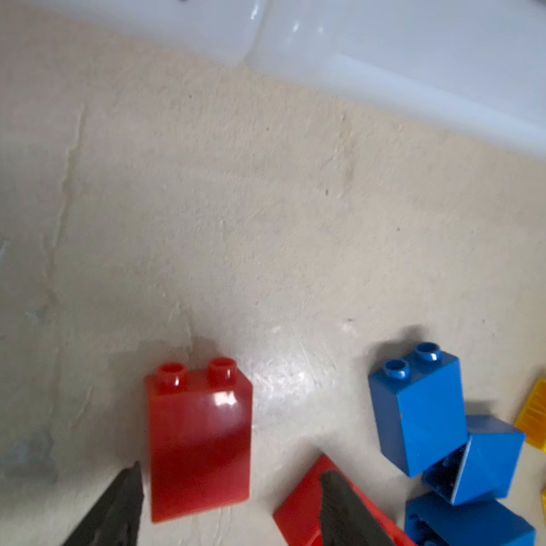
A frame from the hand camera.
Measured along the approach axis, the fingertips are short of the blue brick seen at x=417, y=387 by 4.0 centimeters.
Centering the tool tip on the blue brick seen at x=417, y=387 calls for a sideways translation of 7.3 centimeters right.
To be in line with the small blue lego seen at x=471, y=476, the fingertips should slide 10.9 centimeters right.
